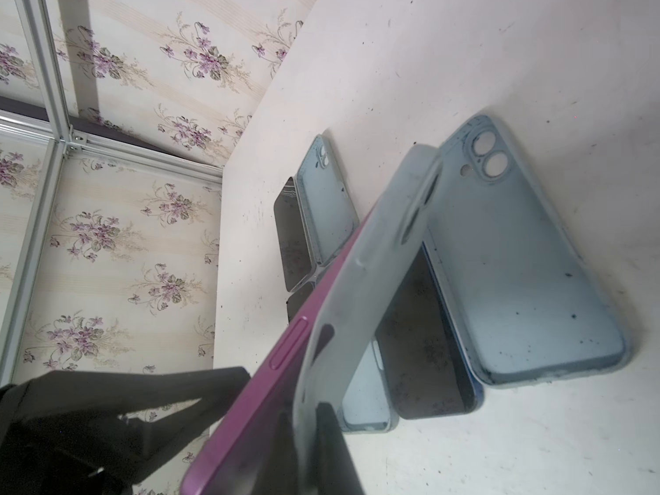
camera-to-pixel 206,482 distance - 0.076 m
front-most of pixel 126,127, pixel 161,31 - pixel 161,31
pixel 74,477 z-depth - 0.114 m
